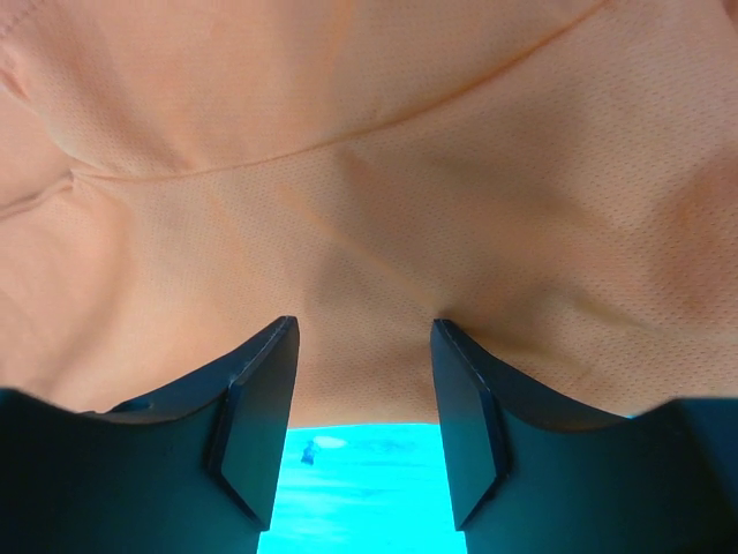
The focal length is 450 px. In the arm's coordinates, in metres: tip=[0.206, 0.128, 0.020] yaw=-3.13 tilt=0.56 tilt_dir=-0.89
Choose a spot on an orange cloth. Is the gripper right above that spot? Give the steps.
Orange cloth: pixel (367, 170)
Spot straight below the gripper: (372, 317)
Error right in the picture ~ -0.002 m
Error up in the picture ~ 0.050 m
Picture right, in the arm's axes = (cos(yaw), sin(yaw)) = (cos(-3.13), sin(-3.13)) = (-1.000, -0.012)
Picture up, in the arm's axes = (-sin(yaw), cos(yaw)) = (0.012, -1.000)
Move = error right * picture right + error up * picture up = -0.002 * (-1.000, -0.012) + 0.050 * (0.012, -1.000) = (0.003, -0.050) m
Goal = tip + move = (0.206, 0.128) + (0.003, -0.050) = (0.209, 0.078) m
Distance to move = sqrt(0.003**2 + (-0.050)**2) = 0.050 m
Lined up (within 0.02 m)? 0.050 >= 0.02, so no
